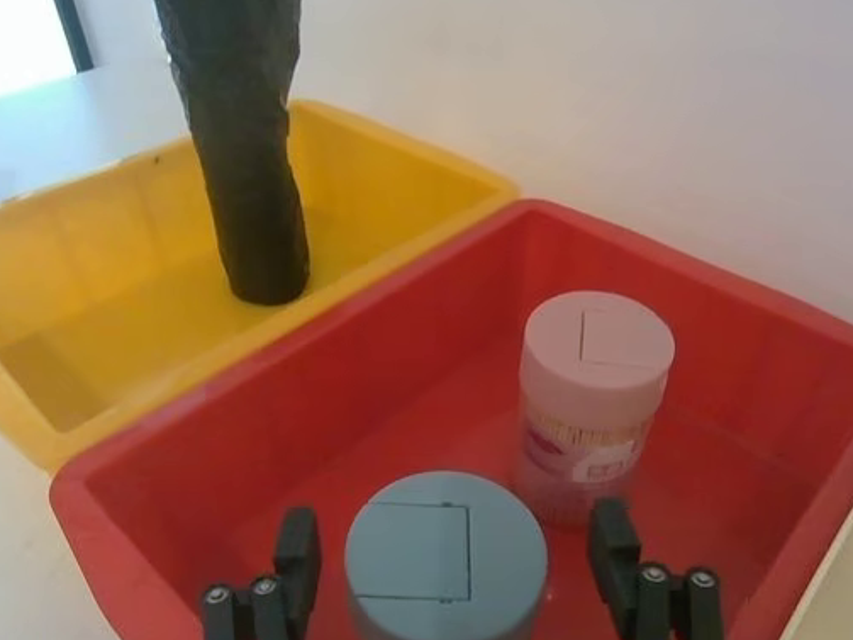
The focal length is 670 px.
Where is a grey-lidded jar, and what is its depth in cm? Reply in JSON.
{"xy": [443, 561], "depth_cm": 16.3}
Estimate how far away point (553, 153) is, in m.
0.374
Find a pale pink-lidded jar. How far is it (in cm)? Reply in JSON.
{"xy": [592, 399], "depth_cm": 20.9}
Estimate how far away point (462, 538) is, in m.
0.167
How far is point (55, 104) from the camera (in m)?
0.586
